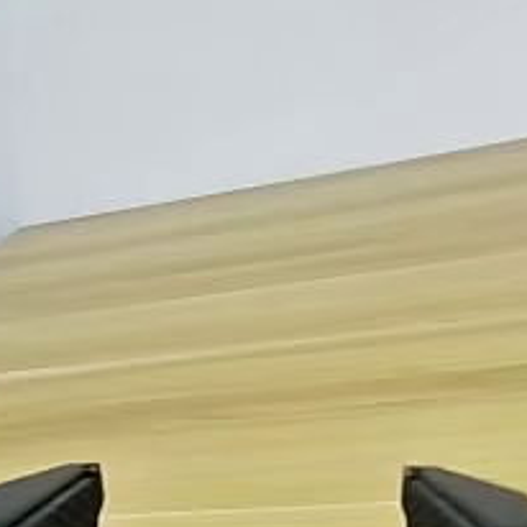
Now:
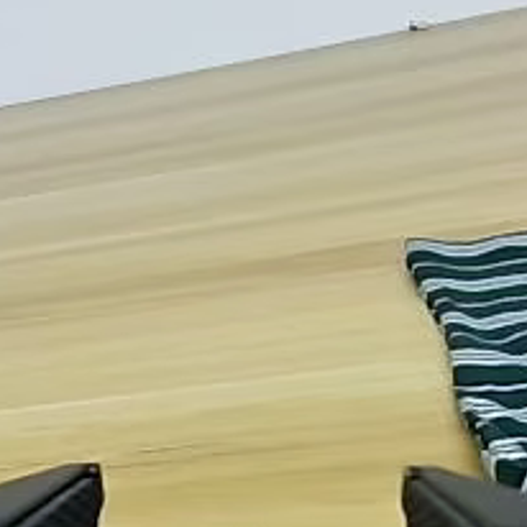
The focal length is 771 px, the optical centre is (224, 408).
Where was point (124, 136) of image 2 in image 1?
[298, 237]
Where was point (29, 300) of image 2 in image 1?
[233, 401]
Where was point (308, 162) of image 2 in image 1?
[488, 271]
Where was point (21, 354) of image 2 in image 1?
[233, 454]
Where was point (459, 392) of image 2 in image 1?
out of view
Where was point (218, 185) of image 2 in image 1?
[399, 291]
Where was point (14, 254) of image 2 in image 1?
[210, 353]
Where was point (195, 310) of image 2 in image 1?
[396, 422]
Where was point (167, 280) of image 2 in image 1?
[363, 388]
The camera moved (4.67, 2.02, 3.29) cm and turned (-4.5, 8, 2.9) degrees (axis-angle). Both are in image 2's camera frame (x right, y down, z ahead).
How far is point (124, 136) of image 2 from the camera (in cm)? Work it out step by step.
In image 1: (298, 237)
Lens distortion: small
Without the rotation = (298, 237) rotated by (4.5, -8, -2.9) degrees = (180, 172)
Parallax in x = 180 - 124 = 56 px
Pixels from centre = 180 - 224 = -44 px
Depth = (focal length · move right - pixels from centre · move ahead) / parallax = (771 · 4.67 - (-44) · 3.29) / 56 = (3600.57 - (-144.76)) / 56 = 3745.33 / 56 = 66.9 cm
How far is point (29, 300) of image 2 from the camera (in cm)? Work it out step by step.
In image 1: (233, 401)
Lens distortion: small
Without the rotation = (233, 401) rotated by (4.5, -8, -2.9) degrees = (123, 342)
Parallax in x = 123 - 29 = 94 px
Pixels from centre = 123 - 224 = -101 px
Depth = (focal length · move right - pixels from centre · move ahead) / parallax = (771 · 4.67 - (-101) · 3.29) / 94 = (3600.57 - (-332.29)) / 94 = 3932.86 / 94 = 41.8 cm
